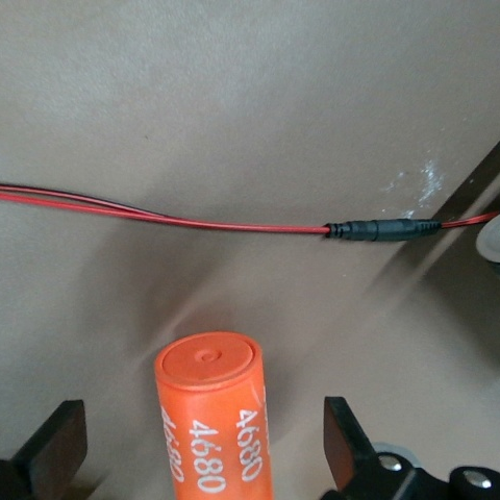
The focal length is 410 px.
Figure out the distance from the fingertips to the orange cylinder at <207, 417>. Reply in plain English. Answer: The separation between the fingertips and the orange cylinder at <207, 417> measures 1.3 centimetres.
